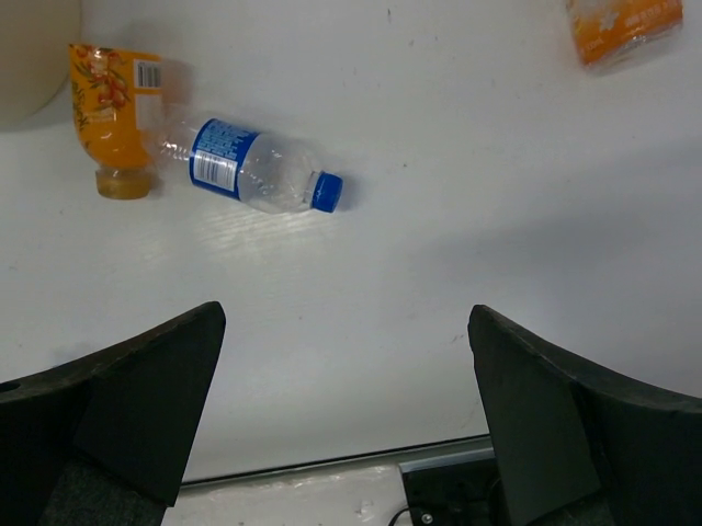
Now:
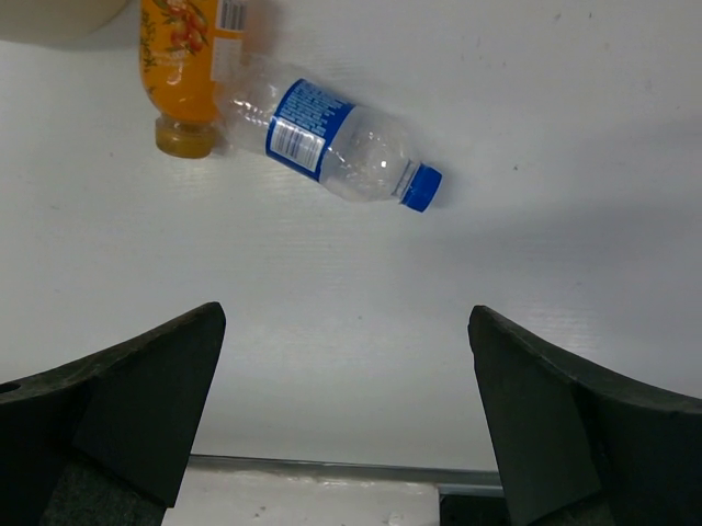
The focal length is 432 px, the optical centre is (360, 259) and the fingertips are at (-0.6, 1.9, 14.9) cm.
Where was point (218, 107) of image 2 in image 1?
[148, 152]
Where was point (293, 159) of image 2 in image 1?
[214, 183]
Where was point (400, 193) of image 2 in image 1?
[309, 199]
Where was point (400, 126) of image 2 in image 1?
[301, 145]
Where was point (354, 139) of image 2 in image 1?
[262, 159]
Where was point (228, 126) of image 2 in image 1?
[161, 167]
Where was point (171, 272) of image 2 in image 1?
[124, 308]
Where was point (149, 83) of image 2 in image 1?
[85, 139]
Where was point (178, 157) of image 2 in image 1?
[119, 200]
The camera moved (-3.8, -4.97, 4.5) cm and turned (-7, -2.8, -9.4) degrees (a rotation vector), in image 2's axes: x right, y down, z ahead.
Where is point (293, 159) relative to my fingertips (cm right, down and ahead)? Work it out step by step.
In image 1: (214, 183)
Lens distortion: small
Without the rotation = (214, 183) rotated by (7, 2.8, 9.4) degrees = (252, 107)
Shift in y = 107 - 159 = -52 px
Pixels from centre = 107 - 259 = -152 px
Depth = (focal length * move down - pixels from centre * move ahead) / shift = (432 * (-4.97) - (-152) * 4.5) / (-52) = (-2147.04 - (-684)) / (-52) = -1463.04 / (-52) = 28.1 cm
Right of the camera = (x - centre x) * depth / focal length = (293 - 360) * 28.1 / 432 = -4.4 cm
Down from the camera = (y - centre y) * depth / focal length = (159 - 259) * 28.1 / 432 = -6.5 cm
From the fingertips = (right, down, depth) - fingertips = (-4.4, -6.5, 28.1) - (-0.6, 1.9, 14.9) = (-3.8, -8.4, 13.2) cm
Between the fingers? no
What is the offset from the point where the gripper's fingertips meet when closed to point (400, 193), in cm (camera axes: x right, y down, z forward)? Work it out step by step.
In image 1: (309, 199)
Lens distortion: small
Without the rotation = (309, 199) rotated by (7, 2.8, 9.4) degrees = (344, 139)
Shift in x = 344 - 400 = -56 px
Pixels from centre = 344 - 360 = -16 px
Depth = (focal length * move right - pixels from centre * move ahead) / shift = (432 * (-3.8) - (-16) * 4.5) / (-56) = (-1641.6 - (-72)) / (-56) = -1569.6 / (-56) = 28.0 cm
Right of the camera = (x - centre x) * depth / focal length = (400 - 360) * 28.0 / 432 = 2.6 cm
Down from the camera = (y - centre y) * depth / focal length = (193 - 259) * 28.0 / 432 = -4.3 cm
From the fingertips = (right, down, depth) - fingertips = (2.6, -4.3, 28.0) - (-0.6, 1.9, 14.9) = (3.2, -6.2, 13.1) cm
Between the fingers? no
